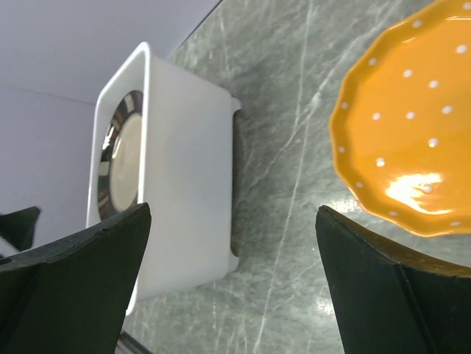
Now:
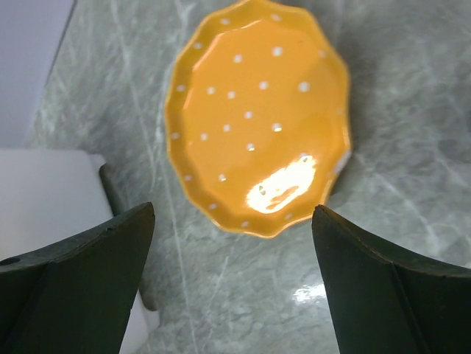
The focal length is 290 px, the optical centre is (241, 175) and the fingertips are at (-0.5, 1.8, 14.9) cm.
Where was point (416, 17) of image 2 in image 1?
out of view
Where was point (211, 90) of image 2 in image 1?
[408, 73]
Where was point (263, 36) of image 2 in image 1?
out of view
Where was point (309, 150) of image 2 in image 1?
out of view
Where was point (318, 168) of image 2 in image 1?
out of view
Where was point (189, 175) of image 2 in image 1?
[343, 147]
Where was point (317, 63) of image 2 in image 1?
out of view
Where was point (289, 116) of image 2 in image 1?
out of view
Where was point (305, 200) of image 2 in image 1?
out of view
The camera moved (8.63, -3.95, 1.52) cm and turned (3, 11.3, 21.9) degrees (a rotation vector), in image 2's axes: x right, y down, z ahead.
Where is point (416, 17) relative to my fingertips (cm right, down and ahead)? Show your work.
Match in image 1: out of view, so can't triangulate
Depth ≈ 17.7 cm
Right of the camera ≈ 10.9 cm
Down from the camera ≈ -9.8 cm
From the fingertips = (right, down, depth) − fingertips = (10.9, -9.8, 17.7) − (-0.5, 1.8, 14.9) = (11.4, -11.6, 2.8) cm
Is that point where the fingertips would close? no
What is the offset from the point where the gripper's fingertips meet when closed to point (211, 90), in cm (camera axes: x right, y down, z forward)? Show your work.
Match in image 1: (408, 73)
Lens distortion: small
Corrected for the turn = (408, 73) rotated by (-3, -11.3, -21.9) degrees = (296, 57)
Disparity in x = 296 − 211 = 85 px
Pixels from centre = 296 − 241 = 55 px
Depth = (focal length × move right − pixels from centre × move ahead) / disparity = (290 × 8.63 − 55 × 1.52) / 85 = (2502.7 − 83.6) / 85 = 2419.1 / 85 = 28.5 cm
Right of the camera = (x − centre x) × depth / focal length = (211 − 241) × 28.5 / 290 = -2.9 cm
Down from the camera = (y − centre y) × depth / focal length = (90 − 175) × 28.5 / 290 = -8.4 cm
From the fingertips = (right, down, depth) − fingertips = (-2.9, -8.4, 28.5) − (-0.5, 1.8, 14.9) = (-2.4, -10.2, 13.6) cm
Is that point where the fingertips would close? no
